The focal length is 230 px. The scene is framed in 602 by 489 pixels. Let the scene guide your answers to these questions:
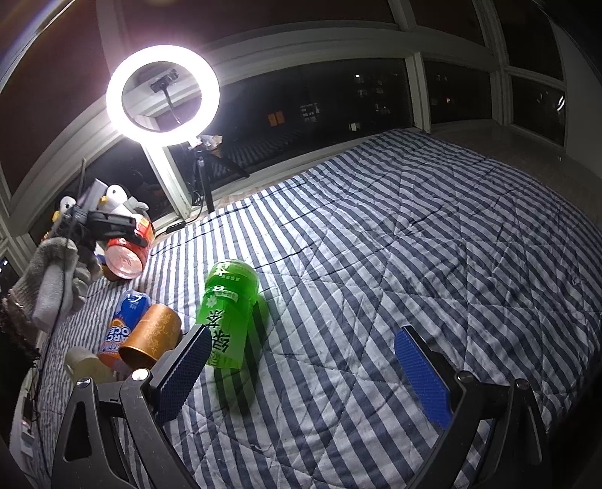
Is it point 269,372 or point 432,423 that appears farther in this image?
point 269,372

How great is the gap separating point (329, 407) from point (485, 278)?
229mm

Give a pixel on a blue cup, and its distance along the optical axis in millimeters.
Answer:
(127, 316), 260 millimeters

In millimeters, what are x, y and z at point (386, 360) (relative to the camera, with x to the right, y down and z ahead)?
(80, 94, 197)

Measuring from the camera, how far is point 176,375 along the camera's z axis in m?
0.075

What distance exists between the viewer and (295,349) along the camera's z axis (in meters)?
0.234

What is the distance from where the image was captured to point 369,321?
234 mm

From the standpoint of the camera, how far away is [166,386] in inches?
2.61

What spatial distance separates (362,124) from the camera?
677 mm

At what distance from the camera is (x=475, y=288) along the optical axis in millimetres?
216

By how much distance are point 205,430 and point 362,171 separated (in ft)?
1.770

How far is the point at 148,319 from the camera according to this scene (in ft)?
0.788

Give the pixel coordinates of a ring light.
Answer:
[163, 94]

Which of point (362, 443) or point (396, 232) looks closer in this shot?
point (362, 443)

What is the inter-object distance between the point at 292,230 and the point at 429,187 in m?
0.266

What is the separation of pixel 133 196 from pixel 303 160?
54.2 centimetres

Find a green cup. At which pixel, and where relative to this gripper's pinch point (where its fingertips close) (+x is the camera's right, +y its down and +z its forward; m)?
(229, 312), offset (-0.076, 0.016, 0.098)

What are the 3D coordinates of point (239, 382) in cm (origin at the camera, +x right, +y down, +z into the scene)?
(-6.7, 12.9, 21.8)

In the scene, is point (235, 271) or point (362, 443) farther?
point (235, 271)

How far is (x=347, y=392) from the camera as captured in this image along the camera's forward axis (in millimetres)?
186
